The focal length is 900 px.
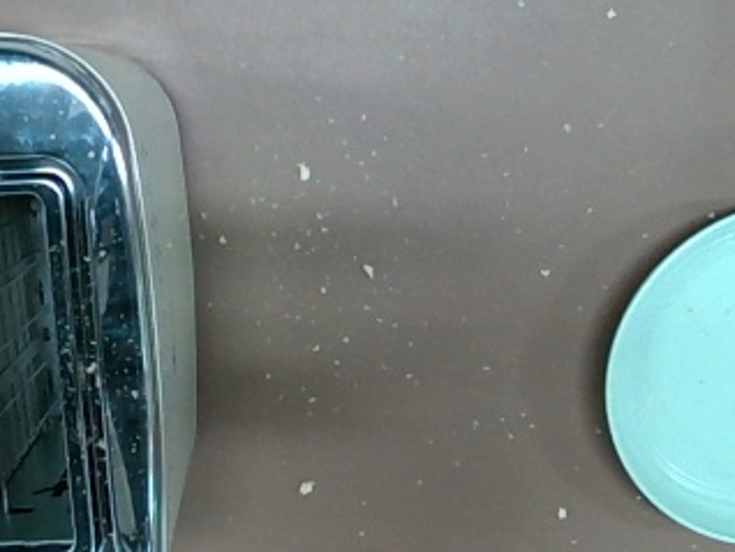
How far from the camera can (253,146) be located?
485mm

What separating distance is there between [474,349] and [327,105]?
6.39 inches

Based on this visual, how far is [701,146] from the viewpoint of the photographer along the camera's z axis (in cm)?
51.4

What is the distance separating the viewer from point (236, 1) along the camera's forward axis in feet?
1.54

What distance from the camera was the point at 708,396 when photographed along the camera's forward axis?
540 millimetres

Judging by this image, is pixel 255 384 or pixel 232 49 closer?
pixel 232 49

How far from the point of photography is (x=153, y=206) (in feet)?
1.13

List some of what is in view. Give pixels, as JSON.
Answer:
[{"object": "toaster", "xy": [49, 373]}]

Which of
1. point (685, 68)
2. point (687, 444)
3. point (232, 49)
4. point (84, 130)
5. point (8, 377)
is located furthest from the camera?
point (687, 444)

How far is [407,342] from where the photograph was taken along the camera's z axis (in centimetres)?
51.9

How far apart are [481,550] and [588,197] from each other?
0.22m

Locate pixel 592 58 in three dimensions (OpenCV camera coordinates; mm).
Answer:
(118, -116, 497)

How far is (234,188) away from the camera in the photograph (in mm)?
488

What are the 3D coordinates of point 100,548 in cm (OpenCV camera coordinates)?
(-10.2, 10.5, 33.3)

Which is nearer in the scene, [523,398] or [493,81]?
[493,81]

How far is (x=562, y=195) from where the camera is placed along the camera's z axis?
51.1 cm

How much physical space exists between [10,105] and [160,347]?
10.7 cm

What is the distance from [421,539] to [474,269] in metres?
0.17
